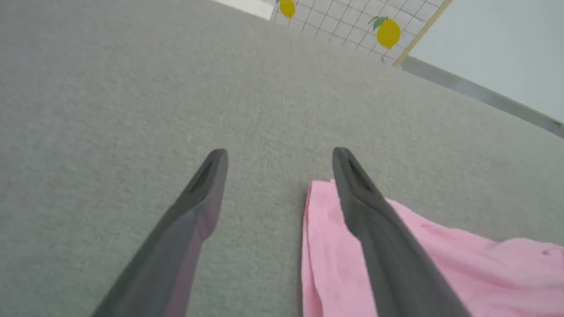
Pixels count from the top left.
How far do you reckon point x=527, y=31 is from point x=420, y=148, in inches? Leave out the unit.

39.5

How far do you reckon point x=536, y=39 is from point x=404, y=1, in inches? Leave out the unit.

23.4

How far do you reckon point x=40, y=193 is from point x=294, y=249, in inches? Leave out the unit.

6.9

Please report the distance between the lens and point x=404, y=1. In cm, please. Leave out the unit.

71.2

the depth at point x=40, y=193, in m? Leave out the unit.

0.165

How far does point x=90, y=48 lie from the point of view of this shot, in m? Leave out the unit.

0.230

